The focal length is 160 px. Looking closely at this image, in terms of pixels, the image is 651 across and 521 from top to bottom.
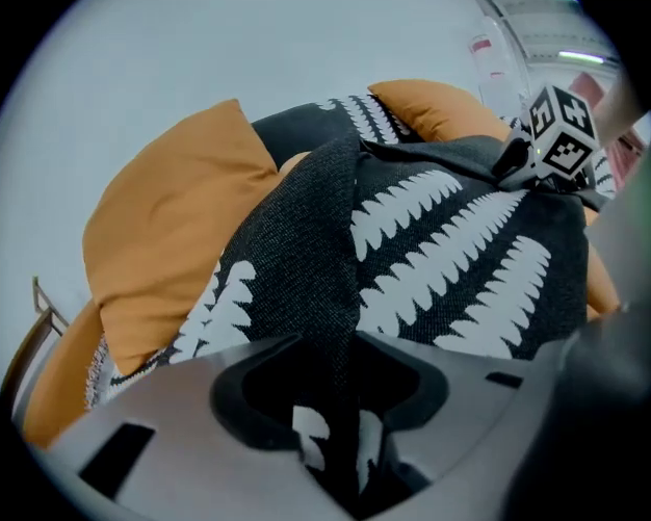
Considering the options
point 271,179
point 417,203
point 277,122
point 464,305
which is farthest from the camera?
point 277,122

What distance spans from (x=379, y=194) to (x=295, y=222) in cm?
9.2

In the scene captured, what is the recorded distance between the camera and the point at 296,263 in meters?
0.118

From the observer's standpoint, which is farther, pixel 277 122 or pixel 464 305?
pixel 277 122

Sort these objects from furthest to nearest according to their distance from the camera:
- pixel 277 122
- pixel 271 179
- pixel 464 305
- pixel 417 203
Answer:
1. pixel 277 122
2. pixel 271 179
3. pixel 417 203
4. pixel 464 305

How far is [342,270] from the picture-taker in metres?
0.125

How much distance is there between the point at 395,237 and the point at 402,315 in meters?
0.069

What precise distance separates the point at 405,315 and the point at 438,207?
0.401 feet

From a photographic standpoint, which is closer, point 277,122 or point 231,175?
point 231,175

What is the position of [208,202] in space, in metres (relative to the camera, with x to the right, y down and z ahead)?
(-0.150, -0.075, 0.167)

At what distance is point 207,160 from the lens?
0.565 ft

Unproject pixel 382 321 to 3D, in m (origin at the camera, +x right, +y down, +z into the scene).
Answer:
(0.043, 0.046, 0.110)

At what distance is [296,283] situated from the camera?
11.4 cm

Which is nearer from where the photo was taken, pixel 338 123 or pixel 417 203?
pixel 417 203

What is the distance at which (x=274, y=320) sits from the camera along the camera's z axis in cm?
10.2

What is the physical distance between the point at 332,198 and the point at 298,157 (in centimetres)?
18.4

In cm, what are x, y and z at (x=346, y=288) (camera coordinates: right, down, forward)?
(1.7, 2.2, 12.0)

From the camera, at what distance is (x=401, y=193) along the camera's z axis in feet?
0.490

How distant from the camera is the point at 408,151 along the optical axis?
217 millimetres

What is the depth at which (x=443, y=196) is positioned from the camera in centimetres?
14.8

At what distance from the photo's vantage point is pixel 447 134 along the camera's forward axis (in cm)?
25.1

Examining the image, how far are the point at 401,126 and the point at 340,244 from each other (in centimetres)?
48.0

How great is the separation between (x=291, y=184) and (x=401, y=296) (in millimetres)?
137
